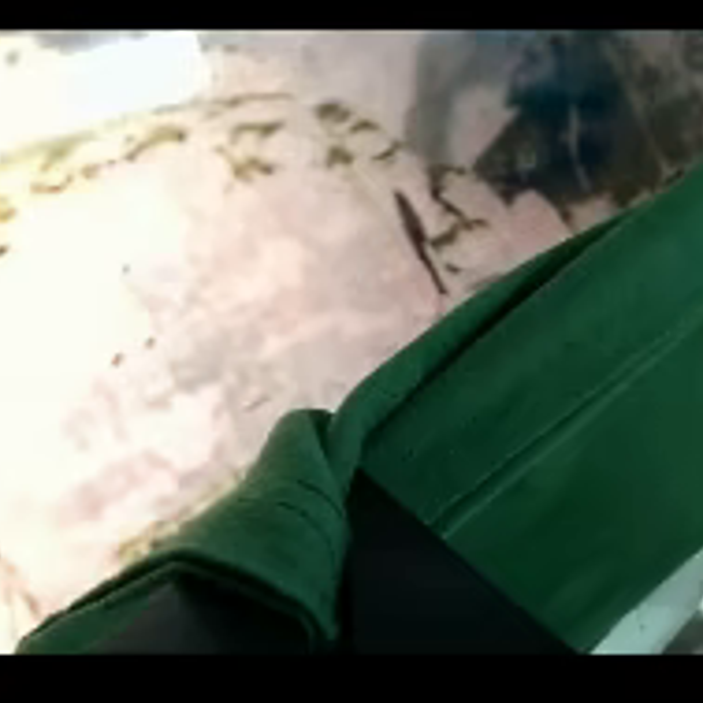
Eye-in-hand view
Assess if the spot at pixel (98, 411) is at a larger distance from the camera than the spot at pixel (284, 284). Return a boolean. False
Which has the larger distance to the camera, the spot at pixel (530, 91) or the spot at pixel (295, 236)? The spot at pixel (530, 91)
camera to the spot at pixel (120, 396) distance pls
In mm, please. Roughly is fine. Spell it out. Three hundred eighty-seven millimetres
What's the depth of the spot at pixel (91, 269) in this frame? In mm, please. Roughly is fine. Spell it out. Three hundred eighty millimetres
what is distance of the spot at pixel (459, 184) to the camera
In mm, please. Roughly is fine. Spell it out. Five hundred seventeen millimetres
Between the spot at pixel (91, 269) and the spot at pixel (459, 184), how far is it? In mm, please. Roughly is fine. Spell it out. Two hundred twenty-nine millimetres
